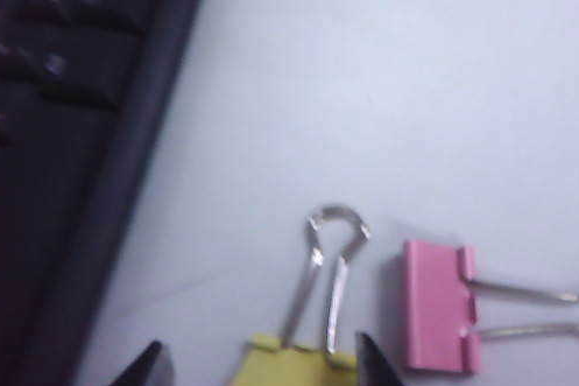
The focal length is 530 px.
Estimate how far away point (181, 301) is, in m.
0.12
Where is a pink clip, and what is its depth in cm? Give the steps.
Pixel: (439, 300)
Opposite edges: (440, 244), (443, 369)
Apparent size = √((443 - 440)² + (369 - 244)²) = 125 px
True size ≈ 2.6 cm
Distance from the camera = focal length · true size / apparent size = 530 · 2.6 / 125 = 11.0 cm
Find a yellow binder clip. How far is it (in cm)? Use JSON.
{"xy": [287, 379], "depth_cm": 10.8}
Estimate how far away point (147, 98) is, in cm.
13.6
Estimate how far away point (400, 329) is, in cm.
11.3
